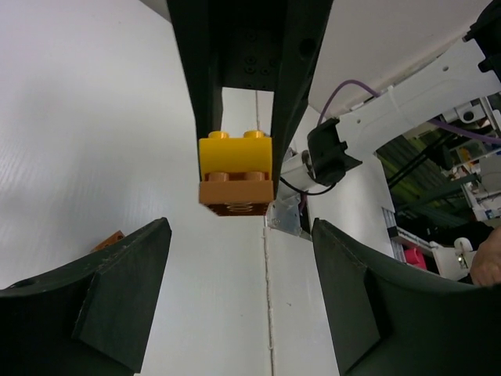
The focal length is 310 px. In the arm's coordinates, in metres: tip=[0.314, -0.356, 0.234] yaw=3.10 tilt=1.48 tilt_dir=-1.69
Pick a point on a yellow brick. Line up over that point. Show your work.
Yellow brick: at (235, 154)
Where the gripper would land: (94, 307)
Gap right in the image ≈ -0.020 m, after correcting for the viewing angle (in raw pixels, the point is right of the landing spot)
Gap up in the image ≈ 0.020 m
Image right, in the arm's axes = (cos(yaw), sin(yaw)) = (cos(3.10), sin(3.10)) = (-0.999, 0.042)
Image up, in the arm's axes = (-sin(yaw), cos(yaw)) = (-0.042, -0.999)
Move = gap right · image right + gap up · image up = -0.020 · (-0.999, 0.042) + 0.020 · (-0.042, -0.999) = (0.019, -0.021) m
New position = tip + move = (0.314, -0.356) + (0.019, -0.021) = (0.333, -0.377) m
Length of the move = √(0.019² + (-0.021)²) = 0.028 m
Lined up before moving (within 0.02 m)? 0.028 ≥ 0.02, so no
